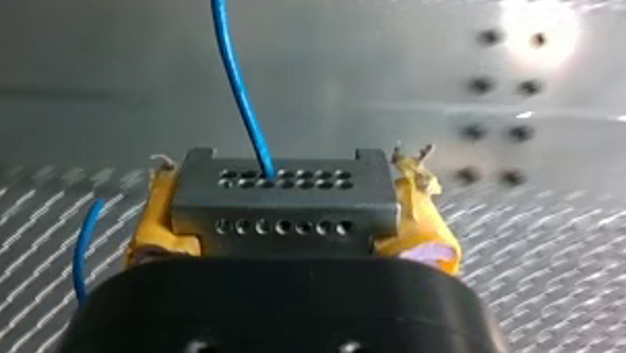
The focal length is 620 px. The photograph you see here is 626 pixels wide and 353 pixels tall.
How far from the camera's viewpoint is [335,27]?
41.0 centimetres

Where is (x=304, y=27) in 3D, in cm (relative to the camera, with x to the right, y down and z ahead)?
(-0.5, -9.9, 40.8)

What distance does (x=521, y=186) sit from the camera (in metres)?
0.458

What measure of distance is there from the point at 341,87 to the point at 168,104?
11.9 centimetres

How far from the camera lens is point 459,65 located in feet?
1.388

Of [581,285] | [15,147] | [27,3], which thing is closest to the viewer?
[27,3]

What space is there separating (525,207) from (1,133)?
0.376 meters

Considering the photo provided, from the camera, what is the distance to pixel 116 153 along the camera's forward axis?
0.427m

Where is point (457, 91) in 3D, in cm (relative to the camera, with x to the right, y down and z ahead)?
(9.9, -5.8, 42.9)

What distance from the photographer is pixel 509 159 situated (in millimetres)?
450

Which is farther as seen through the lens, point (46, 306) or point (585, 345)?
point (585, 345)

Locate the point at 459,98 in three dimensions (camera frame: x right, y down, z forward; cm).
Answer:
(10.1, -5.4, 43.0)

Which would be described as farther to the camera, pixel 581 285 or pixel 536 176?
pixel 581 285

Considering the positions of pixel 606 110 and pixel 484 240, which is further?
pixel 484 240

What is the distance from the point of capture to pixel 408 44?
0.417 metres

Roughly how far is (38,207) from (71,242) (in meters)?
0.035

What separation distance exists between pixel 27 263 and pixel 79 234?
0.046 meters

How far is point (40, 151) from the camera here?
1.386ft

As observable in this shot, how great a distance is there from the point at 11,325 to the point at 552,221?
1.360 feet

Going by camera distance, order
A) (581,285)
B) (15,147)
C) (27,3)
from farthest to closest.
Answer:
(581,285) > (15,147) > (27,3)

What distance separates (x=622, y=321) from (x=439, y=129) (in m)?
0.221

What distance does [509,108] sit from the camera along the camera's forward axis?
0.436 meters

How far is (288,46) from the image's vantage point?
41.2cm
